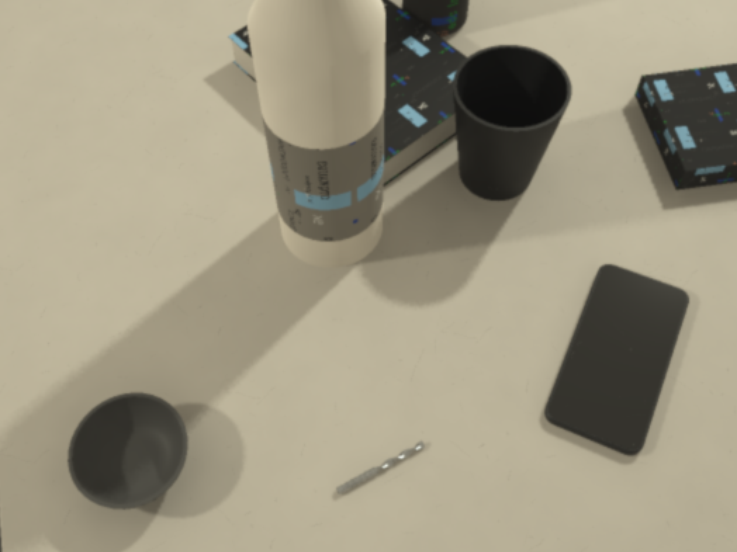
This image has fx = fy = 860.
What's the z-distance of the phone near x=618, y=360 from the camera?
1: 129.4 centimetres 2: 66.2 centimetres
2
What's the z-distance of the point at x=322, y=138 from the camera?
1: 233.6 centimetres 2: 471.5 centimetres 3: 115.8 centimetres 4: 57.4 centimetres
4
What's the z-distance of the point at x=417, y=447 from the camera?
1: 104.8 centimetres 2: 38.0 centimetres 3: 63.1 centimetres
3
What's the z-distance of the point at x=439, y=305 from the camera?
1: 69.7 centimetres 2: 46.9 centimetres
1
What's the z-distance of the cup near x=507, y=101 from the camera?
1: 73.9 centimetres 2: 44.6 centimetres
1
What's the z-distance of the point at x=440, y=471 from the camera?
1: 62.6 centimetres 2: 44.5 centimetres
1
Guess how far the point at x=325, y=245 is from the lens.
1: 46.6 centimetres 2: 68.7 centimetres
2
